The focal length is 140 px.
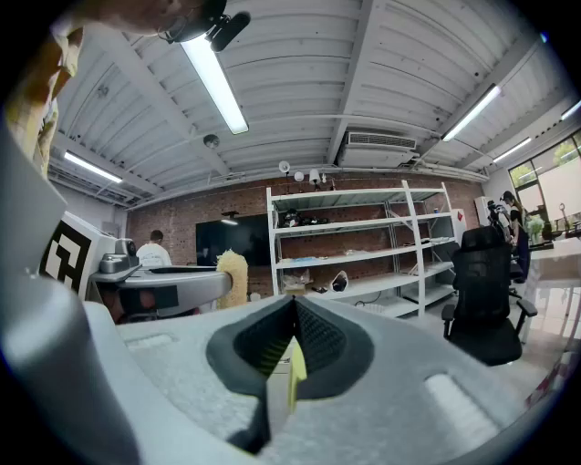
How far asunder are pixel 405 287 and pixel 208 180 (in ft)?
13.72

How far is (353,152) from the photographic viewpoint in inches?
74.00

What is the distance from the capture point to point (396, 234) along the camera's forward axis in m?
2.16

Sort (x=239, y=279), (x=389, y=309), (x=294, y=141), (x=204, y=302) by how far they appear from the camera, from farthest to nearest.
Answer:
(x=294, y=141) > (x=389, y=309) > (x=239, y=279) > (x=204, y=302)

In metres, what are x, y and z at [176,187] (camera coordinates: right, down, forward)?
(-2.775, -1.079, 2.717)

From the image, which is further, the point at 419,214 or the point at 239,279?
the point at 419,214

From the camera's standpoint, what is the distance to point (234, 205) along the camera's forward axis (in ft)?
8.05

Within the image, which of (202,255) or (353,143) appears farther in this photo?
(202,255)

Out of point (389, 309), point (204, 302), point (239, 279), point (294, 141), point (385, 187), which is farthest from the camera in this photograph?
point (385, 187)

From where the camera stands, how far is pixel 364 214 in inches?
88.26

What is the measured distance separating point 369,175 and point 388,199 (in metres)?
0.63

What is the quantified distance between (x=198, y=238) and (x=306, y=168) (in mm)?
2170

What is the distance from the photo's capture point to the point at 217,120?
1.40 metres

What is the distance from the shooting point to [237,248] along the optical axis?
6.121 feet

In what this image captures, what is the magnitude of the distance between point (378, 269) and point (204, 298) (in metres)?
2.63

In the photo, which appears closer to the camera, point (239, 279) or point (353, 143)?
point (239, 279)

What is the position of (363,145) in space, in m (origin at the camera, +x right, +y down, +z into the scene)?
(1.124, -1.345, 1.761)

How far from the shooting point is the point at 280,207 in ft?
7.01

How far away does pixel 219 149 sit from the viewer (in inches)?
77.29

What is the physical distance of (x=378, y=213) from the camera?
2.23 metres

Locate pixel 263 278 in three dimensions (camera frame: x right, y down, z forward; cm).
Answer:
(-45.9, 77.4, 223.7)

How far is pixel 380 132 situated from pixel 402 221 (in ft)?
4.91

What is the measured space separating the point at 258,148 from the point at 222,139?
61.3cm
